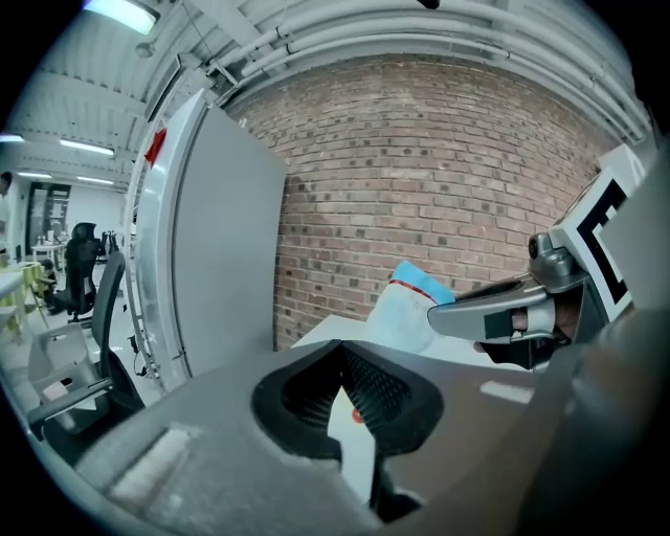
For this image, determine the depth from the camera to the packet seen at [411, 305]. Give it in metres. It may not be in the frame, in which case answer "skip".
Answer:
0.148 meters.
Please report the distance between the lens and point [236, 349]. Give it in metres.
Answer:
0.563 meters.
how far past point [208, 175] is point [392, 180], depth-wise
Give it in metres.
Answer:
0.269 meters.
